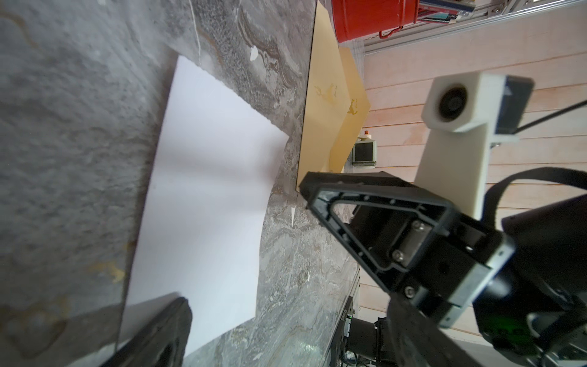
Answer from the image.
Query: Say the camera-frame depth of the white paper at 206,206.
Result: 106 mm.
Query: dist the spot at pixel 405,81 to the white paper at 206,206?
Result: 794 mm.
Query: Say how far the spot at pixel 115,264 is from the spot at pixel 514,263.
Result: 242 mm.
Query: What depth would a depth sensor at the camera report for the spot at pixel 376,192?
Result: 118 mm.
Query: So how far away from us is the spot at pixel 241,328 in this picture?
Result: 135 mm.
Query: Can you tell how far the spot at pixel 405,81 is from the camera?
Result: 681 mm.
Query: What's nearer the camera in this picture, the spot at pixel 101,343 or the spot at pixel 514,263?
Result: The spot at pixel 101,343.
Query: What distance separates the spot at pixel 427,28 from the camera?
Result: 628 mm.
